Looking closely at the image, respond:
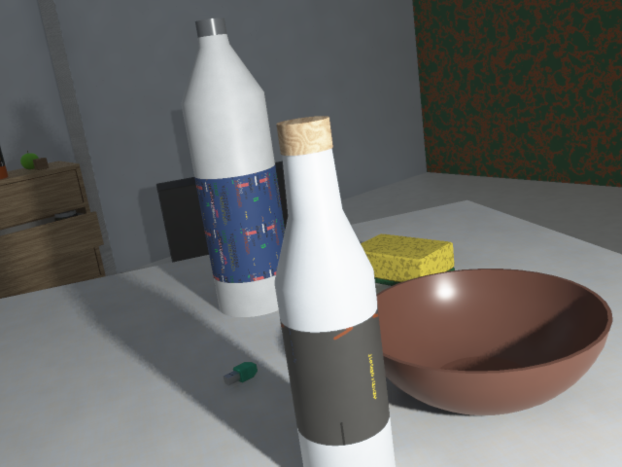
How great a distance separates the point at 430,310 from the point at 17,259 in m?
1.86

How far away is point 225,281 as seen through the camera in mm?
691

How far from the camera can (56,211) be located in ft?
7.47

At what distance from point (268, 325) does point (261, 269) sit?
60 millimetres

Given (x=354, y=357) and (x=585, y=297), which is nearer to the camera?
(x=354, y=357)

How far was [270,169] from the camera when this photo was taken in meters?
0.68

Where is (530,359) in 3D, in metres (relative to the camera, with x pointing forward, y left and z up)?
(0.514, -0.178, -0.102)

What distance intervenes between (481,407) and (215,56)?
1.383 ft

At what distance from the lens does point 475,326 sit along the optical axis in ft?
1.83

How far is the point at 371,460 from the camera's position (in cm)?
38.8

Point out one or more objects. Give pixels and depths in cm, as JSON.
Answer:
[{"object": "bottle", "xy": [233, 174], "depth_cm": 65.1}, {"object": "plug", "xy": [241, 373], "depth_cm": 55.1}, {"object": "bowl", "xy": [490, 338], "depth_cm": 54.7}]

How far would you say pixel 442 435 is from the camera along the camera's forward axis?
0.44m

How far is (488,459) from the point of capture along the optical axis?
41.2cm

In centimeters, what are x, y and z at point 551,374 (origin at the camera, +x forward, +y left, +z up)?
(40.0, -15.2, -8.9)

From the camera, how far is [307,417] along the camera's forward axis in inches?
15.16

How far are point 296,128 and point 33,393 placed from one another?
404mm

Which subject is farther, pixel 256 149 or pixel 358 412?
pixel 256 149

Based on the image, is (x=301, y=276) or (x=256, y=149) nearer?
(x=301, y=276)
